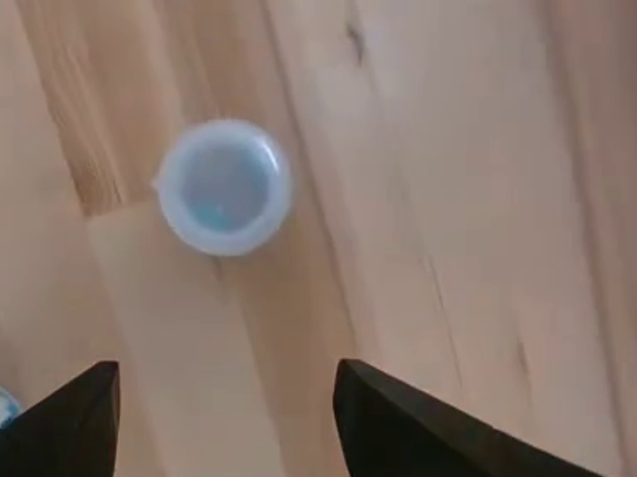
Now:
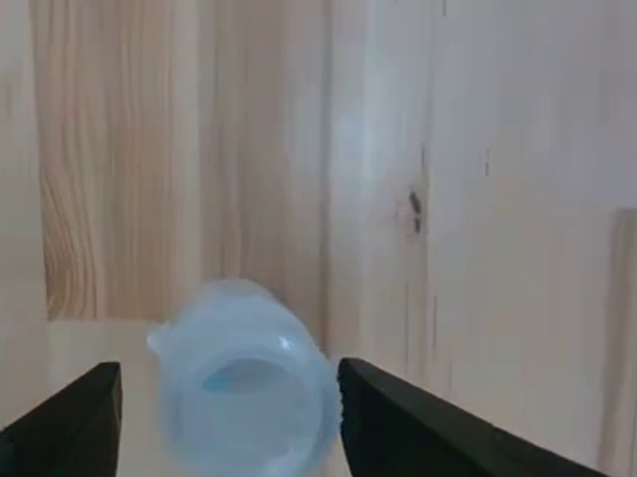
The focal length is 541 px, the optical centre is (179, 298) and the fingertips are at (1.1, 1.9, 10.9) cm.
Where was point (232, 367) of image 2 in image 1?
[220, 177]
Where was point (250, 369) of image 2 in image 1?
[234, 170]
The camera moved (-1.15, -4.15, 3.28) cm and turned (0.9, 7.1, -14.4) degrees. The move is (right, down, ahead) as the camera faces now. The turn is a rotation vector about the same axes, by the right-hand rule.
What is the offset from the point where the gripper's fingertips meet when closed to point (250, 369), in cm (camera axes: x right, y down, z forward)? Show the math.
In image 1: (234, 170)
Lens distortion: small
Corrected for the turn = (234, 170) rotated by (-0.9, -7.1, 14.4) degrees = (196, 189)
Parallax in y = 189 - 369 = -180 px
Pixels from centre = 189 - 298 = -109 px
Depth = (focal length × move down - pixels from centre × move ahead) / parallax = (541 × (-4.15) - (-109) × 3.28) / (-180) = (-2245.15 - (-357.52)) / (-180) = -1887.63 / (-180) = 10.5 cm
Right of the camera = (x - centre x) × depth / focal length = (250 - 179) × 10.5 / 541 = 1.4 cm
Down from the camera = (y - centre y) × depth / focal length = (369 - 298) × 10.5 / 541 = 1.4 cm
Offset = (right, down, depth) - fingertips = (1.4, 1.4, 10.5) - (1.1, 1.9, 10.9) = (0.3, -0.5, -0.4) cm
Between the fingers? yes
